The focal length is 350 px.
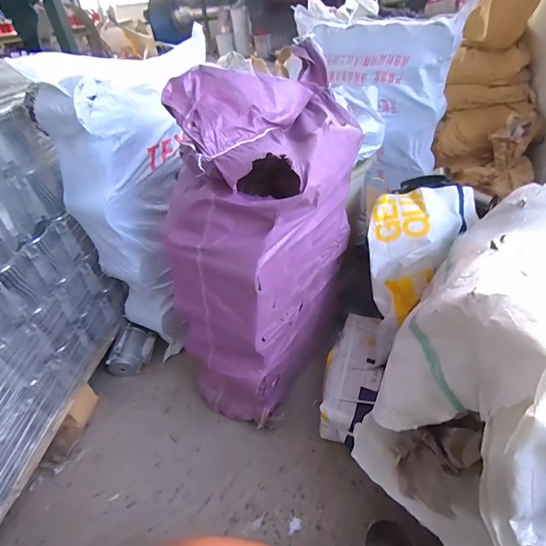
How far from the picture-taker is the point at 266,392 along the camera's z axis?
0.919 meters

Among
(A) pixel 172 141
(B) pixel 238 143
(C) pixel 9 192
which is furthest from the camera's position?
(A) pixel 172 141

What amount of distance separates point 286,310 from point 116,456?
64.0 centimetres

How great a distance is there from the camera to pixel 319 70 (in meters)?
0.824

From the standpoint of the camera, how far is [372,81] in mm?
1208

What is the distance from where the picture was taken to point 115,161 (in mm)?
800

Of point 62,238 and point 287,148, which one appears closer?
point 287,148

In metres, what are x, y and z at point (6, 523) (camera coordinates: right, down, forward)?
(-0.656, 0.617, 0.866)

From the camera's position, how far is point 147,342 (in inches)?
47.15

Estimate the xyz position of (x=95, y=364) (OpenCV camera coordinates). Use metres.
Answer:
(-0.529, 0.272, 1.049)

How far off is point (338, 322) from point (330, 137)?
0.711 metres

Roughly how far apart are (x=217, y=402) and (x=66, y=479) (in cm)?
43.3

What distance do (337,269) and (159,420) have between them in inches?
27.23

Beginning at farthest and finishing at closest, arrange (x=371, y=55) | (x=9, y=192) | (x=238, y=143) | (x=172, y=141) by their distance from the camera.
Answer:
(x=371, y=55)
(x=172, y=141)
(x=9, y=192)
(x=238, y=143)

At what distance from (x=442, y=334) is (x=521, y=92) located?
5.252 feet

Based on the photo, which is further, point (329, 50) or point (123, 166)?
point (329, 50)

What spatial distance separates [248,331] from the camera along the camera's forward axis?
2.491 ft

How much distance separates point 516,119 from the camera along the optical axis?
57.16 inches

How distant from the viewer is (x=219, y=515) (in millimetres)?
846

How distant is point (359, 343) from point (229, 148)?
2.192ft

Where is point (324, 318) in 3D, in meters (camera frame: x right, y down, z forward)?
(0.165, 0.147, 1.132)

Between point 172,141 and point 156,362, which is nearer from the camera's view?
point 172,141

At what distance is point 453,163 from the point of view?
5.390 feet
